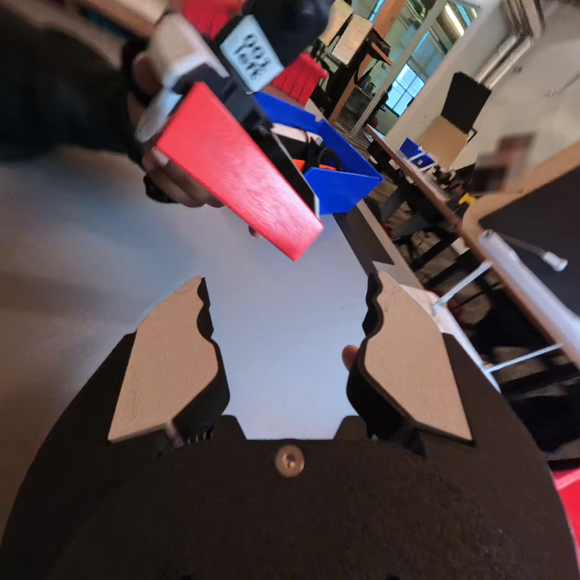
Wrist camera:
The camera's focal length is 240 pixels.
How much farther from the camera is point column 514, row 235 than point column 561, row 304? A rough figure will do. about 0.05 metres
What depth would a depth sensor at the camera report for the blue bin at column 339, row 188? A rough figure will do. about 0.42 metres
What distance separates the block at column 238, row 175 from the camera? A rough figure will do. about 0.11 metres
How far off is point column 327, row 440 from whoever took this picture? A rough figure will do. about 0.05 metres
Point column 312, row 54 is further than point column 528, row 485 by how much? A rough figure will do. about 2.92 metres
